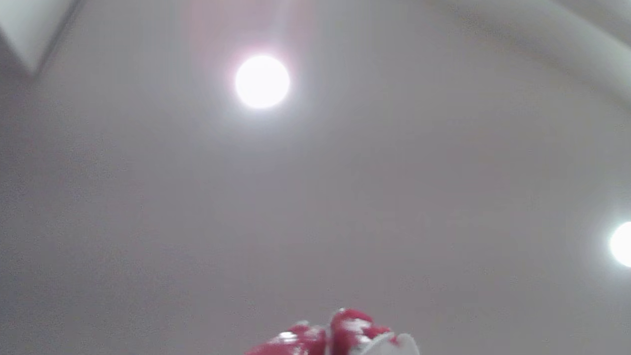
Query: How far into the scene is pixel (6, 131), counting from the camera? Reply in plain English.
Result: Approximately 103.2 centimetres.
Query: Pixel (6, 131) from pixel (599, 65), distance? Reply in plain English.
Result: About 128.4 centimetres apart.
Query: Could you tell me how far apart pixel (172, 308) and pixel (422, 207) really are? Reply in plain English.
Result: approx 49.5 centimetres
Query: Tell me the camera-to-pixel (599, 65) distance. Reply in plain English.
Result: About 126.6 centimetres.
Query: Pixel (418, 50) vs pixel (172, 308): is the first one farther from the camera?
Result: Yes
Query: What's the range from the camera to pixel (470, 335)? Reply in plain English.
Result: About 110.4 centimetres.
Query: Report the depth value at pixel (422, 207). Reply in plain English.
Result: It's 114.9 centimetres away.
